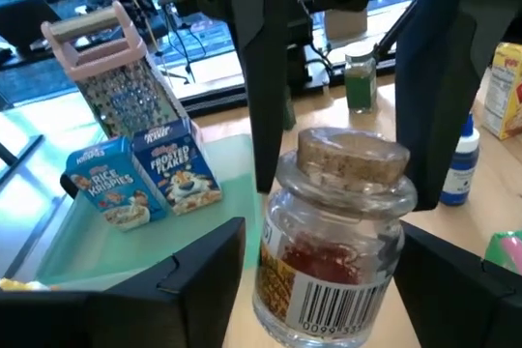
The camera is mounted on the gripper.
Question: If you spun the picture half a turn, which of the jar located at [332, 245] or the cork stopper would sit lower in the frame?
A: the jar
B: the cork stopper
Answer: B

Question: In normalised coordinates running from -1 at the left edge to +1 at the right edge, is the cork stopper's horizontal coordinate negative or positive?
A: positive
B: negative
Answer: A

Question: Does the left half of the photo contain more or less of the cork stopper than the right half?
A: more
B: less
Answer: B

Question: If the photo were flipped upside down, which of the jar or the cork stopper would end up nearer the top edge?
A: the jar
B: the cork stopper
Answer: A

